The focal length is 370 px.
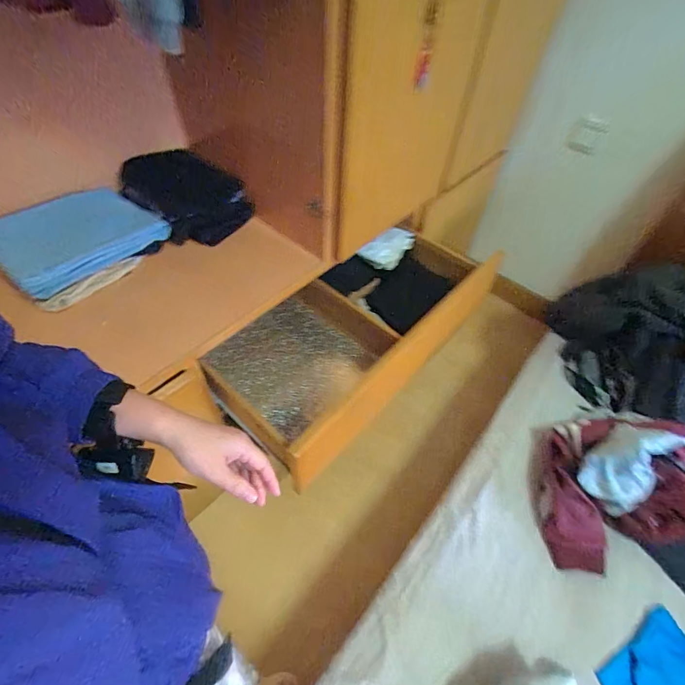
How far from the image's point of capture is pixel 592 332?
1.036 meters

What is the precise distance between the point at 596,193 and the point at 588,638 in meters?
1.457

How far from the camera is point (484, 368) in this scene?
4.838ft

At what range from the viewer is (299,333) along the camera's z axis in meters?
1.050

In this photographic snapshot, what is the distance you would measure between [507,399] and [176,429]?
1.019 m

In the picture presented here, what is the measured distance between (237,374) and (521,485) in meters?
0.741

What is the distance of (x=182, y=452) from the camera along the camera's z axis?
0.376 m

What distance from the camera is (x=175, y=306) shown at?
38.62 inches

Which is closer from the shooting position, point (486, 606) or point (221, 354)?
point (486, 606)

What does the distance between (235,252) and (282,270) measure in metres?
0.131

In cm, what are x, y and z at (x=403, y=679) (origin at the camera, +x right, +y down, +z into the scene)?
(10.6, 58.8, 64.5)

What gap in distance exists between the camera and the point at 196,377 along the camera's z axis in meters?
0.750

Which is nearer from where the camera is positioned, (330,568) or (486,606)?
(486,606)

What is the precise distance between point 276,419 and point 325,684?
0.499 meters

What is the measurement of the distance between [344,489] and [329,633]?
359 mm

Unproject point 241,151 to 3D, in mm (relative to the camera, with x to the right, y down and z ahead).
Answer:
(-243, -457, 887)

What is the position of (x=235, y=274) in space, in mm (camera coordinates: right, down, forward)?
(-272, -174, 945)

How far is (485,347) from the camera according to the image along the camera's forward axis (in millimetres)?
1523

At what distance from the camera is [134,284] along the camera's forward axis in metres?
0.962

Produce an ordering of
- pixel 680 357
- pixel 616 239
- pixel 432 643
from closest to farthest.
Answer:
pixel 432 643 → pixel 680 357 → pixel 616 239

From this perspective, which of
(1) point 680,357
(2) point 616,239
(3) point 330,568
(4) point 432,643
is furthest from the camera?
(2) point 616,239

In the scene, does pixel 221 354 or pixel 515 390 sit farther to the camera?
pixel 515 390

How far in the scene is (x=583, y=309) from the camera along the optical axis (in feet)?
3.499
